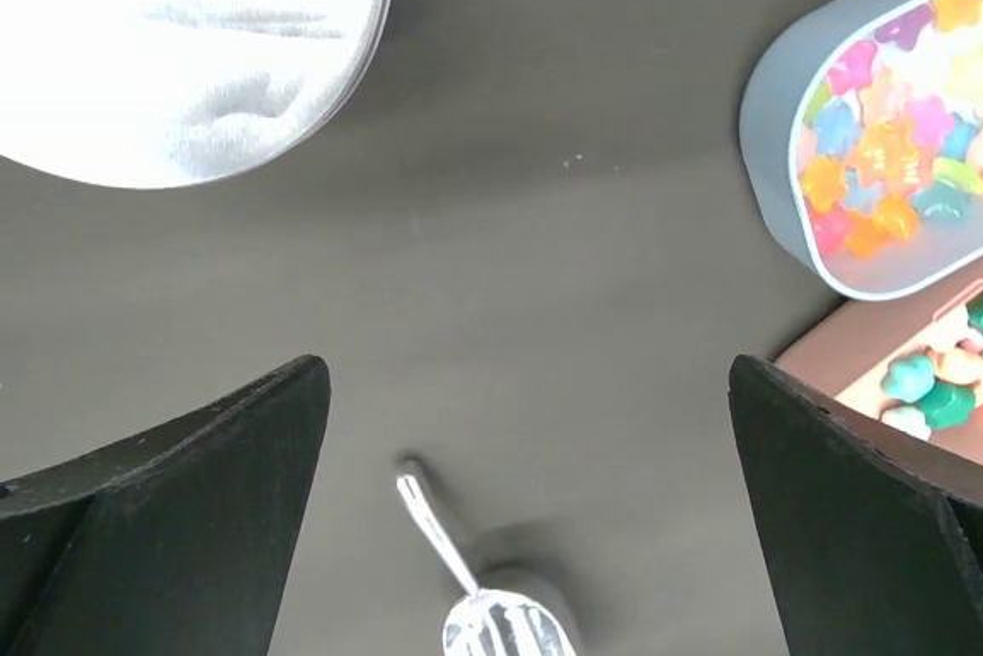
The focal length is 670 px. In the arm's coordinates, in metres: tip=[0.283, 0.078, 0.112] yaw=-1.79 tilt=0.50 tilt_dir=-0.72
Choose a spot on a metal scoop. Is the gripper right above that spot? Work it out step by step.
Metal scoop: at (501, 636)
Where the gripper would land: (460, 220)
Offset right in the picture ≈ 0.006 m
Offset up in the picture ≈ -0.186 m
Picture right, in the arm's axes = (cos(yaw), sin(yaw)) = (cos(-1.79), sin(-1.79)) = (-0.217, -0.976)
Picture up, in the arm's axes = (-sin(yaw), cos(yaw)) = (0.976, -0.217)
Move = offset right * picture right + offset up * picture up = 0.006 * (-0.217, -0.976) + (-0.186) * (0.976, -0.217) = (-0.183, 0.035) m
Goal = tip + move = (0.283, 0.078) + (-0.183, 0.035) = (0.100, 0.113) m
Length of the move = sqrt((-0.183)^2 + 0.035^2) = 0.186 m
Lined up (within 0.02 m)? 0.186 >= 0.02, so no
